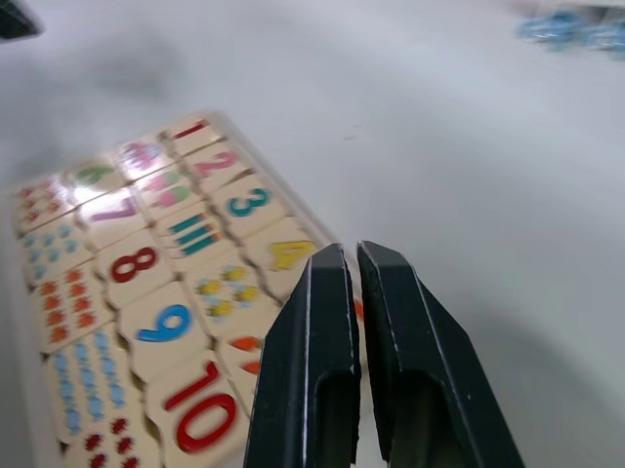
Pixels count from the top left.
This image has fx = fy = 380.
[request] From the camera's viewpoint, is pixel (229, 413) closer in than pixel (81, 254)?
[reply] Yes.
[request] Which one is closer to the lens, pixel (148, 190) or pixel (64, 329), in this image?
[reply] Pixel (64, 329).
[request] Where along the depth axis is pixel (618, 161), counting from the camera?
[reply] 18.4 cm.
[request] Length of the straight line joining pixel (47, 192) and pixel (229, 413)?
[reply] 16.3 cm.
[request] How far is pixel (207, 402) from me, looking through this camera?
[reply] 12.7 cm.
[request] Given 10 cm, is pixel (47, 192) nearer the camera than that?
[reply] No.
[request] Checking: how far is pixel (207, 402) from pixel (64, 329)?
[reply] 7.0 cm.
